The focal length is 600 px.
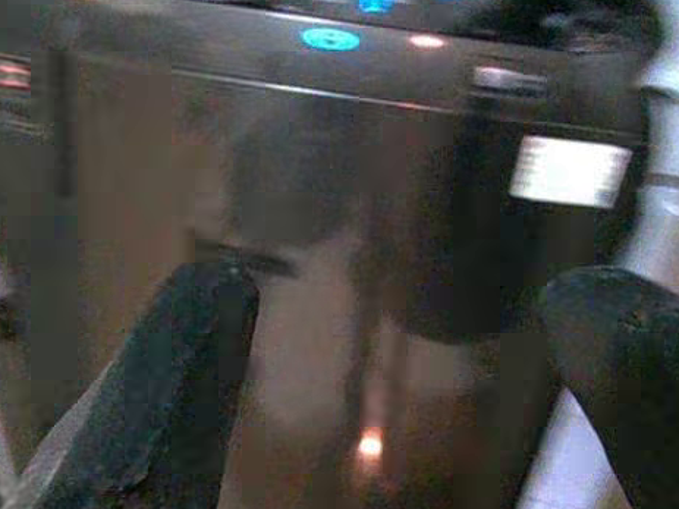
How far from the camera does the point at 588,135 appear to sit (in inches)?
15.01

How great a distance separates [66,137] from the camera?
451 millimetres

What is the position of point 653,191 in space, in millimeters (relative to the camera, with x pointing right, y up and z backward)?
(212, 43, -393)

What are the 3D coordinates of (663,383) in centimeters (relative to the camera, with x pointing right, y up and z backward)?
(3.9, -1.6, -7.0)

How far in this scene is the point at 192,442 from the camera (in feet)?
0.222

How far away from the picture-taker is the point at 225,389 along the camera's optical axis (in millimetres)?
81

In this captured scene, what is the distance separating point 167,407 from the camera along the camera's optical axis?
0.063 metres

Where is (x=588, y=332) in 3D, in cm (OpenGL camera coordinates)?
(3.6, -1.1, -8.6)

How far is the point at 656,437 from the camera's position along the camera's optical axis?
0.073m

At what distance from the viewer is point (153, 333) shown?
0.240ft

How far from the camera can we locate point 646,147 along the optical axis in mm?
381

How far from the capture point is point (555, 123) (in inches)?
15.08
